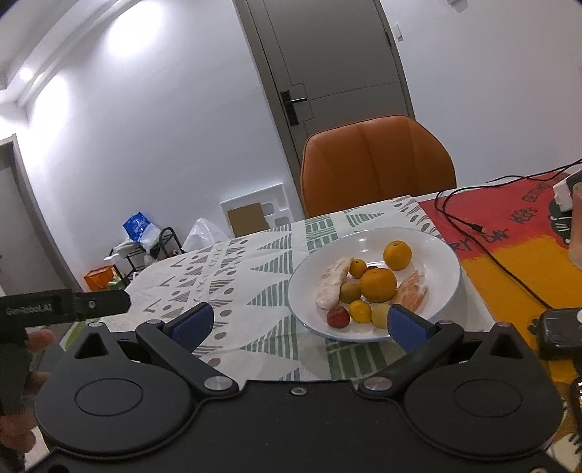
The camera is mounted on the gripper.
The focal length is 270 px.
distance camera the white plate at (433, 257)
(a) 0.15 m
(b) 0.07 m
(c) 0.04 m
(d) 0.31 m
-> d
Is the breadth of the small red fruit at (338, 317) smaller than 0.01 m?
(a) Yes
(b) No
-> b
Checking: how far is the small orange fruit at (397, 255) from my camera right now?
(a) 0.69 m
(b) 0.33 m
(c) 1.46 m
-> b
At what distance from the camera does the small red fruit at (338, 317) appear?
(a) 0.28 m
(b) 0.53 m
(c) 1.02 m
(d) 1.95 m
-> a
